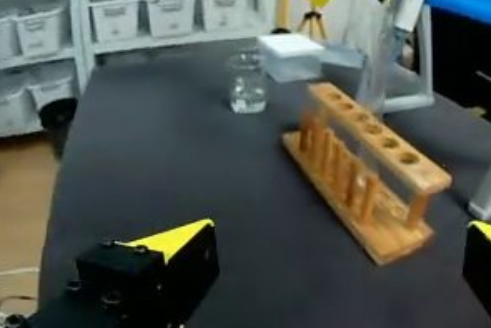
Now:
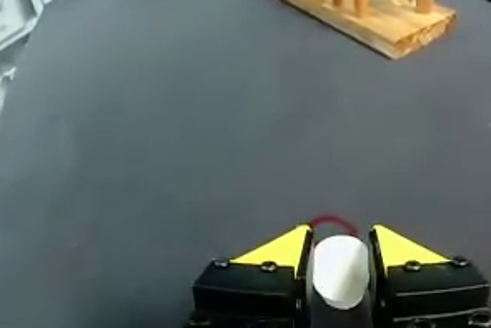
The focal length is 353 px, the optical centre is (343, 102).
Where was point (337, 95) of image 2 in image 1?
[332, 287]
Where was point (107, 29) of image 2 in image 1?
[156, 146]
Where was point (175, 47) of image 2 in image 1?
[217, 200]
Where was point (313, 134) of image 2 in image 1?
[312, 313]
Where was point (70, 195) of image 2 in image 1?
hidden
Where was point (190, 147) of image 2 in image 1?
[228, 300]
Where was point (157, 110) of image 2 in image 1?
hidden
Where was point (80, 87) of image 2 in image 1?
[134, 206]
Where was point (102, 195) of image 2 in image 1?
hidden
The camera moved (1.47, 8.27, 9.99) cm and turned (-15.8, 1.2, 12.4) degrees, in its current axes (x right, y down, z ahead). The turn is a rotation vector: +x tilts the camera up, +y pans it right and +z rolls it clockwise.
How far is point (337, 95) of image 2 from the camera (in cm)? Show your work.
Match in image 1: (332, 287)
Lens distortion: too large to triangulate
Depth ≈ 20.7 cm
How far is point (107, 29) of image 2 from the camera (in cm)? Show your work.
Match in image 1: (156, 146)
Lens distortion: too large to triangulate
Depth ≈ 34.1 cm
